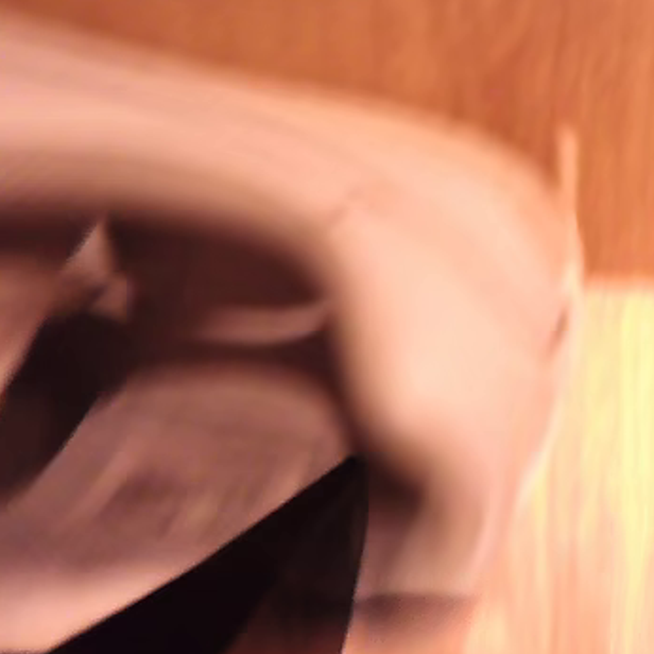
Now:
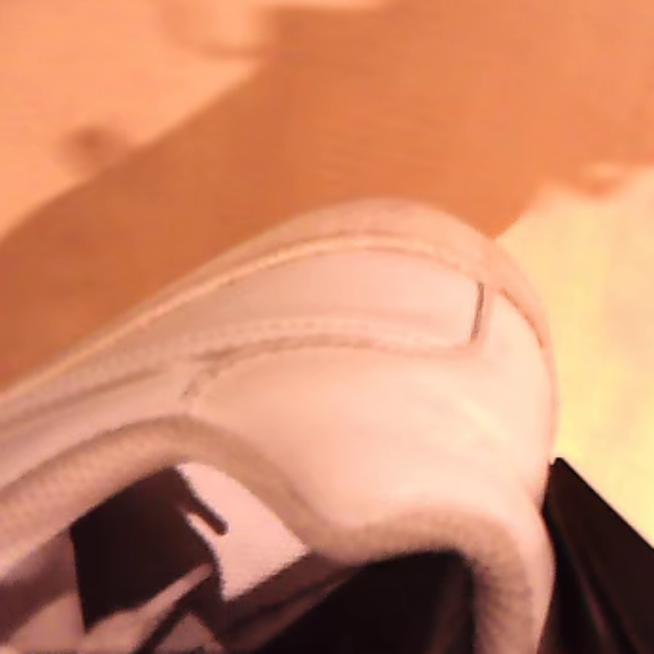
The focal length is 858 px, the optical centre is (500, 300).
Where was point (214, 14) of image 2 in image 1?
out of view
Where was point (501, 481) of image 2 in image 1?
moved
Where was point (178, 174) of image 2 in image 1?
out of view
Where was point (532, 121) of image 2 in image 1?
out of view
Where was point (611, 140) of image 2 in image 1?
out of view
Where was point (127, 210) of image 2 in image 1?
out of view
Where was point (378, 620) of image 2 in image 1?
on the gripper
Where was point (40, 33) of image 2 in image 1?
out of view
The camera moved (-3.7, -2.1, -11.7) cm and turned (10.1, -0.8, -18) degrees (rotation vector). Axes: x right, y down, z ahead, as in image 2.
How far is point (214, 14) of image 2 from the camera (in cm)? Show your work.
In image 1: out of view, so can't triangulate
Depth by eye ≈ 32.2 cm
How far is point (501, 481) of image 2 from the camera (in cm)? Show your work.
In image 1: it moved, so can't triangulate
Depth by eye ≈ 9.4 cm
